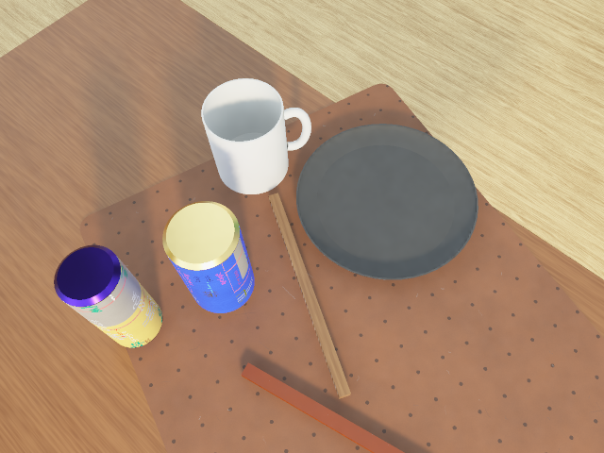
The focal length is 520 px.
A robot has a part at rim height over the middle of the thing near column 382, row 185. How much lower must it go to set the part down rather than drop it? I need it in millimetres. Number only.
12
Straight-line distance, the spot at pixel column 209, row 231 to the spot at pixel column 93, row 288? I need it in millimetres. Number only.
100
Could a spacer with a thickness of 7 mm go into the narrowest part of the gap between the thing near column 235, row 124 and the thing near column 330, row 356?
Yes
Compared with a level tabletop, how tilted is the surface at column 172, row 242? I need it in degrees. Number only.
2
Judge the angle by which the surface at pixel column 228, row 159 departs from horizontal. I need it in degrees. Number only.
90
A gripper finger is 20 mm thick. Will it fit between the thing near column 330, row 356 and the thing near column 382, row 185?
No
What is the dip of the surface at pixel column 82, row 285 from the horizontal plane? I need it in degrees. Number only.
0
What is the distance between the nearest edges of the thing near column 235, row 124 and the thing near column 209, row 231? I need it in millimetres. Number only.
79
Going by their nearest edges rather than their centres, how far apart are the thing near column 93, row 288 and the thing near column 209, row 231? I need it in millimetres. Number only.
35
